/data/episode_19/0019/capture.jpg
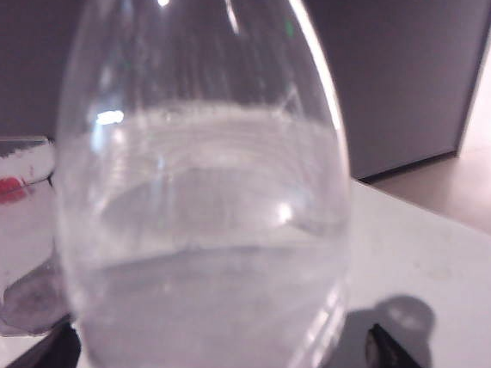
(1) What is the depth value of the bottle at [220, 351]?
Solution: About 233 millimetres.
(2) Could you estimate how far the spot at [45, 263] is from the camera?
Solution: About 233 millimetres.
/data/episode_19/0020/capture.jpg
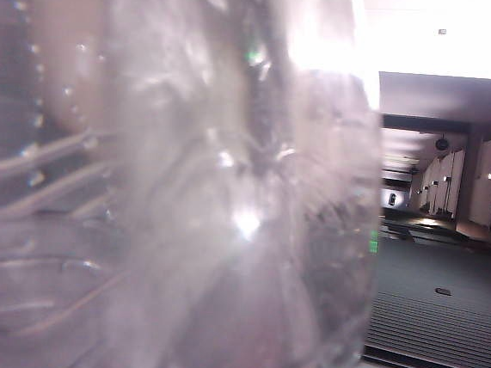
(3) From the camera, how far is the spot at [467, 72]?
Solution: About 4323 millimetres.
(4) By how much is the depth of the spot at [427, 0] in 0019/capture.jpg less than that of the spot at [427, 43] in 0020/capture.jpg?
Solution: 2911 millimetres.
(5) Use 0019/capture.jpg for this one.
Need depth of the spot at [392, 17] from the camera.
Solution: About 1507 millimetres.
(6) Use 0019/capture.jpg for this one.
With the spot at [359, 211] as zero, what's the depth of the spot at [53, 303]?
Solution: About -120 millimetres.
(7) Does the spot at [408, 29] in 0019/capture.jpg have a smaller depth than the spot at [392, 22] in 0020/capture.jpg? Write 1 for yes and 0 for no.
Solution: 1
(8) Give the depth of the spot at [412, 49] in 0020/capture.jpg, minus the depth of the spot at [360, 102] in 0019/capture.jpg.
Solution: 2888 millimetres.
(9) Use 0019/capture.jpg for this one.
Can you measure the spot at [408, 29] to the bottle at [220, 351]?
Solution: About 1662 millimetres.
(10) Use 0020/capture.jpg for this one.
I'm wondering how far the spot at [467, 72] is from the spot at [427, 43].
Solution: About 553 millimetres.
